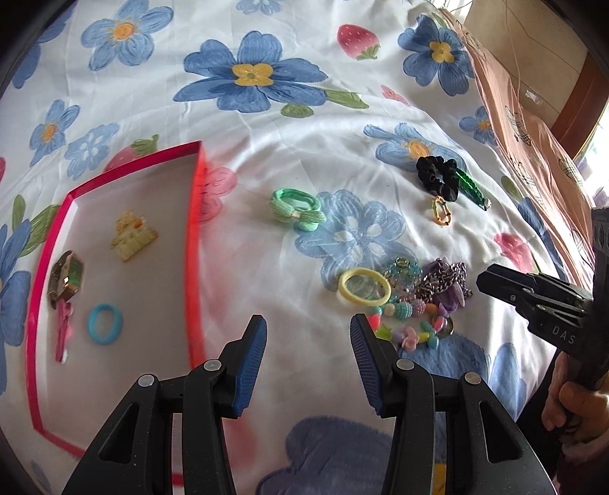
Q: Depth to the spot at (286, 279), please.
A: About 17.2 cm
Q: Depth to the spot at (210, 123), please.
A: About 25.0 cm
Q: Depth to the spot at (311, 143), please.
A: About 25.5 cm
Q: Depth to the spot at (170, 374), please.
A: About 12.4 cm
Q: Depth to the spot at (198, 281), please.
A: About 15.9 cm
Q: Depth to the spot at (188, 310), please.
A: About 11.9 cm
